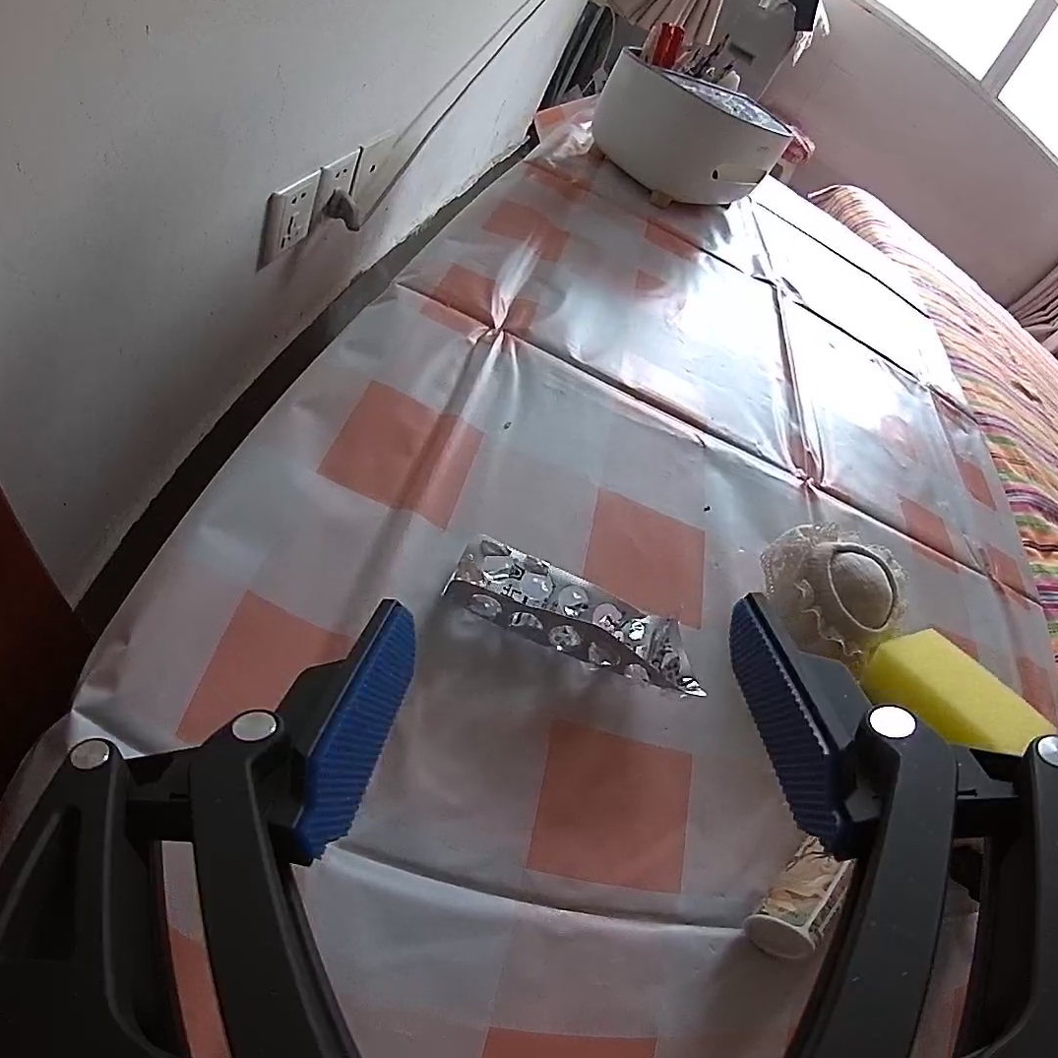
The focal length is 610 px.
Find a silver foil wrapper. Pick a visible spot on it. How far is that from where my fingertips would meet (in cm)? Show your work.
Where the fingertips would meet: at (571, 607), depth ≈ 13.1 cm
Silver foil wrapper: at (574, 619), depth ≈ 19.5 cm
Ahead = object depth − fingertip depth = 19.5 − 13.1 = 6.4 cm
Right of the fingertips ≈ 0.1 cm
Down from the fingertips ≈ 2.2 cm
Straight-line distance = √(ahead² + right² + down²) = √(6.4² + 0.1² + 2.2²) = 6.8 cm
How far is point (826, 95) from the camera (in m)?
2.034
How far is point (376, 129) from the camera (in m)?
0.624
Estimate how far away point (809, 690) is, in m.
0.082
